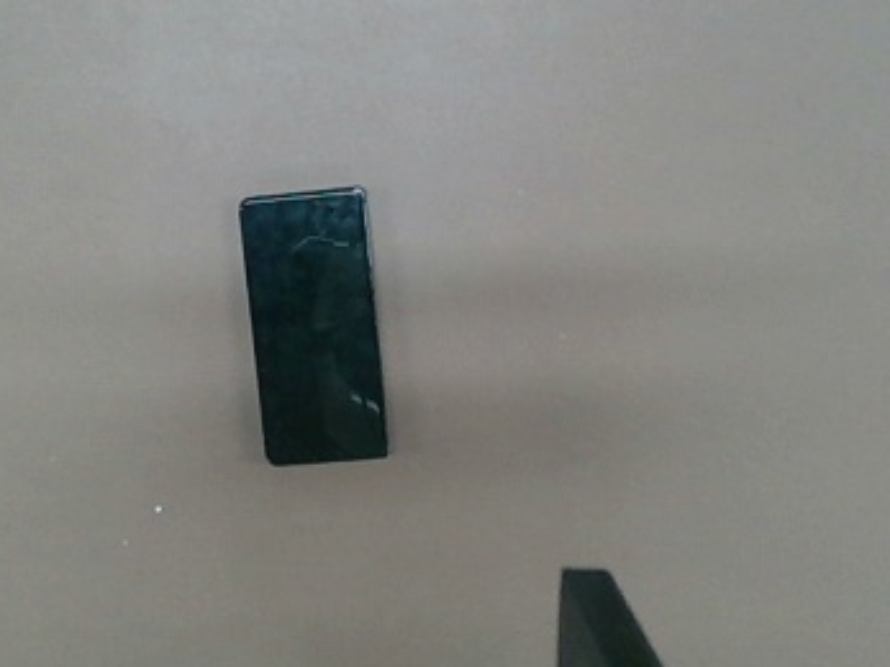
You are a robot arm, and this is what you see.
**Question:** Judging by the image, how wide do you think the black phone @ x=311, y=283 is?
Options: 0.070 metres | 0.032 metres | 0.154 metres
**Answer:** 0.070 metres

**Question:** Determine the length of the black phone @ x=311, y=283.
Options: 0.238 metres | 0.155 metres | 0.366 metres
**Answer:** 0.155 metres

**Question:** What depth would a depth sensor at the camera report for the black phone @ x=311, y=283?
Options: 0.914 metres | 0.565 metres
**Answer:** 0.565 metres

